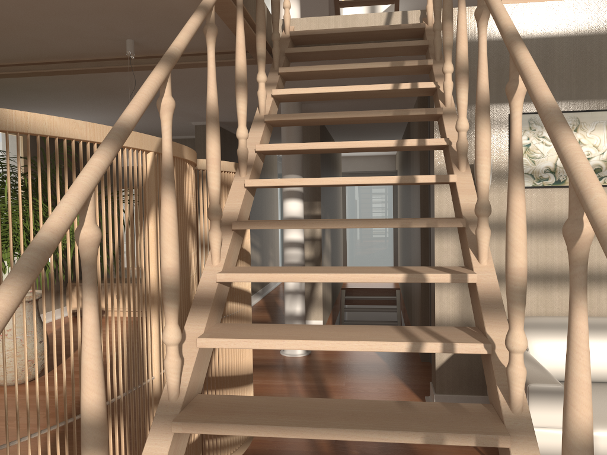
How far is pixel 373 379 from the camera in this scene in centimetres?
426

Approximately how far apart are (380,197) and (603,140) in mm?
7110

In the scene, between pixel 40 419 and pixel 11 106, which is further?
pixel 11 106

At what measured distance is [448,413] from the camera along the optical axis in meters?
1.41

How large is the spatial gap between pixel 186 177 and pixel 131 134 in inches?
17.2

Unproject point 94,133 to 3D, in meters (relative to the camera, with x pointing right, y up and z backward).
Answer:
(-0.56, 0.26, -1.42)

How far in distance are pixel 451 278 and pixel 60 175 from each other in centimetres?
357

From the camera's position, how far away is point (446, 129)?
2415 mm

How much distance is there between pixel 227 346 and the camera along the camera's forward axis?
1.58 metres

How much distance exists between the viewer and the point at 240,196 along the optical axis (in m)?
2.18

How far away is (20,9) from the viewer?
278 centimetres

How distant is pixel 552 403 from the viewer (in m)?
2.40

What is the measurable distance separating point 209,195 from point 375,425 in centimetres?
97

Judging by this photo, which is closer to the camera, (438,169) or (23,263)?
(23,263)

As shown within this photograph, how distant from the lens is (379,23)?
3.52 meters

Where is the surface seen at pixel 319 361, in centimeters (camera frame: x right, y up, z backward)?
(14, -122, -477)

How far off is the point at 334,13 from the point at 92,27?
5844mm

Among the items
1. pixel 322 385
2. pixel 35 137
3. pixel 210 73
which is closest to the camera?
pixel 210 73

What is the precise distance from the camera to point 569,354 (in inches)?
36.7

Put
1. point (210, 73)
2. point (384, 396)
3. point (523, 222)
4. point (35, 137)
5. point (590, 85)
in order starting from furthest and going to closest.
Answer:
1. point (35, 137)
2. point (384, 396)
3. point (590, 85)
4. point (210, 73)
5. point (523, 222)

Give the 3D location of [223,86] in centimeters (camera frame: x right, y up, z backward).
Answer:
(-66, 115, -430)

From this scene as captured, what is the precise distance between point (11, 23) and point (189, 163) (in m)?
1.79

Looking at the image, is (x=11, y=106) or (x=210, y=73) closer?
(x=210, y=73)
